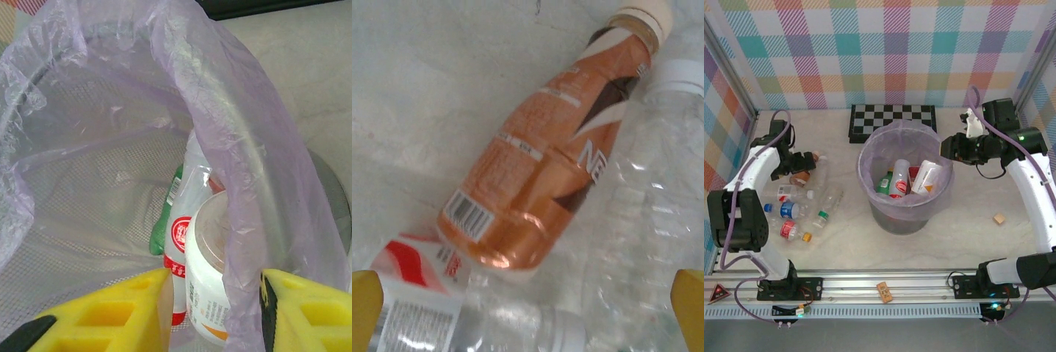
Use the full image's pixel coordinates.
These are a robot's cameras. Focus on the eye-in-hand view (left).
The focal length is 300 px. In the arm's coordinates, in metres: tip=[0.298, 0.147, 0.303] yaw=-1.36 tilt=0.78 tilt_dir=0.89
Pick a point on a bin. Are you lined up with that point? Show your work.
Bin: at (254, 146)
Where the gripper would land if it went straight down: (230, 278)
Gap right in the picture ≈ 0.010 m
Gap up in the picture ≈ 0.044 m
Picture right, in the arm's axes = (cos(yaw), sin(yaw)) = (cos(-1.36), sin(-1.36)) = (0.209, -0.978)
Picture up, in the arm's axes = (-sin(yaw), cos(yaw)) = (0.978, 0.209)
Move = gap right × picture right + gap up × picture up = 0.010 × (0.209, -0.978) + 0.044 × (0.978, 0.209) = (0.045, -0.001) m
Goal = tip + move = (0.298, 0.147) + (0.045, -0.001) = (0.343, 0.146) m
Length of the move = √(0.045² + (-0.001)²) = 0.045 m
Lined up (within 0.02 m)? 0.045 ≥ 0.02, so no
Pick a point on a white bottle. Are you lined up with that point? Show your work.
White bottle: at (206, 273)
Where the gripper would land if it went straight down: (230, 278)
Gap right in the picture ≈ -0.032 m
Gap up in the picture ≈ -0.007 m
Picture right, in the arm's axes = (cos(yaw), sin(yaw)) = (cos(-1.36), sin(-1.36)) = (0.209, -0.978)
Picture up, in the arm's axes = (-sin(yaw), cos(yaw)) = (0.978, 0.209)
Move = gap right × picture right + gap up × picture up = -0.032 × (0.209, -0.978) + (-0.007) × (0.978, 0.209) = (-0.014, 0.030) m
Goal = tip + move = (0.298, 0.147) + (-0.014, 0.030) = (0.284, 0.177) m
Length of the move = √((-0.014)² + 0.030²) = 0.033 m
Lined up (within 0.02 m)? 0.033 ≥ 0.02, so no
